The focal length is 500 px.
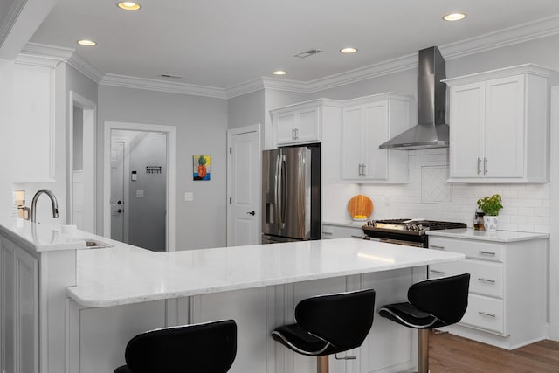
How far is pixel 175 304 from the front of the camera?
2242 mm

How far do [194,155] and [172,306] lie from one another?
186 inches

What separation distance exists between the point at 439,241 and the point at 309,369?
6.80 feet

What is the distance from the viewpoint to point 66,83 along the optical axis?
499cm

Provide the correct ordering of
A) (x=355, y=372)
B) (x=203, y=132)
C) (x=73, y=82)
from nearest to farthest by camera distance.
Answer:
(x=355, y=372) → (x=73, y=82) → (x=203, y=132)

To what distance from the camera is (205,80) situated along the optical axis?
6.38 meters

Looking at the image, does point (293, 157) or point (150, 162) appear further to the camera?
point (150, 162)

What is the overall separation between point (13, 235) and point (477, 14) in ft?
11.6

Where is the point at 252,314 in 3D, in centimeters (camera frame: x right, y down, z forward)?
(-13, 63, 247)

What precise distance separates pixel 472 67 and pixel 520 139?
39.6 inches

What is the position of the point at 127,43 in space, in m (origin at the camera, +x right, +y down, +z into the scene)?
(-1.43, -1.35, 4.74)

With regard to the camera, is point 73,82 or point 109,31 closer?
point 109,31

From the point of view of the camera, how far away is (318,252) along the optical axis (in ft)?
9.47

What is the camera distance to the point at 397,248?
3070 mm

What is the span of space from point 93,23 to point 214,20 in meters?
1.01

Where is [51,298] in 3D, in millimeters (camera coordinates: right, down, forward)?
(-872, 427, 1917)

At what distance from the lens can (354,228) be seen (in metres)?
5.18

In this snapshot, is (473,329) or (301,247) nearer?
(301,247)

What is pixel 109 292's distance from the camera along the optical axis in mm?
1818

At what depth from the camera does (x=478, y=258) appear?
4027 millimetres

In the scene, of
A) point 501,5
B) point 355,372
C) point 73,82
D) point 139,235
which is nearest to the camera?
point 355,372

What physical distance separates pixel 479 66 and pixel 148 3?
2964 mm

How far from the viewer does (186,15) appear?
3957 mm
